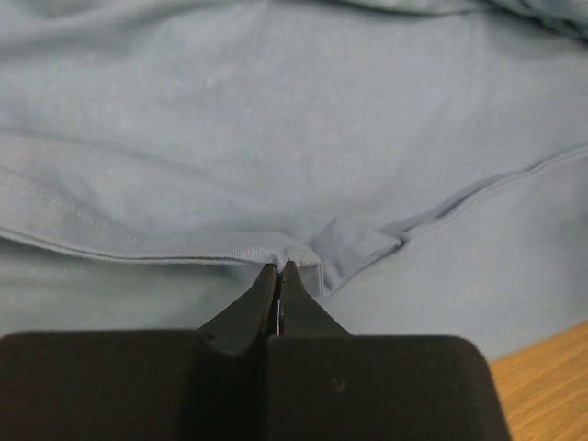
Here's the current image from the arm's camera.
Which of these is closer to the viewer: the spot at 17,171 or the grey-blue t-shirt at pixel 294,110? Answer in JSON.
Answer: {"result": "spot at 17,171"}
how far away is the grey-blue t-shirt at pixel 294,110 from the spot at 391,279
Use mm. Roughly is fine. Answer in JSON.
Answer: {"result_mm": 111}
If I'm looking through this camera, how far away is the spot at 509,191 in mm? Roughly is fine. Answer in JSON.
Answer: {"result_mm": 238}
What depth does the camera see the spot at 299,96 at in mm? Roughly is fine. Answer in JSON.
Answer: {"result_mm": 202}
